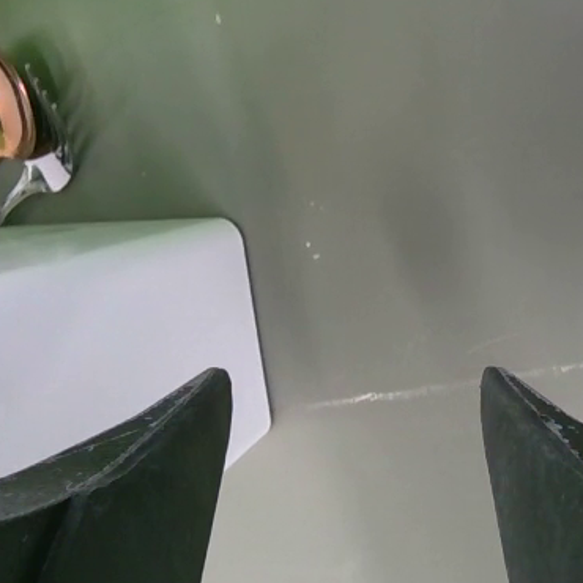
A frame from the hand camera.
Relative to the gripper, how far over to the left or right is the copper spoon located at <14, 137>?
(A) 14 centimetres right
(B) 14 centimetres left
B
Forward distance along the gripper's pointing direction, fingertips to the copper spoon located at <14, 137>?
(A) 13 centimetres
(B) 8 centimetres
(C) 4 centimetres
A
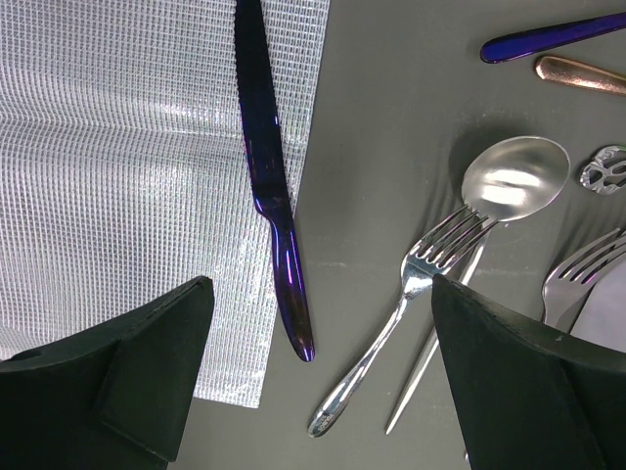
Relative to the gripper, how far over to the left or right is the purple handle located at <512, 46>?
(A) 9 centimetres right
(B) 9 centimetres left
A
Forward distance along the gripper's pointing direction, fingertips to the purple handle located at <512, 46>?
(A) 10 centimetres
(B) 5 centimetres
A
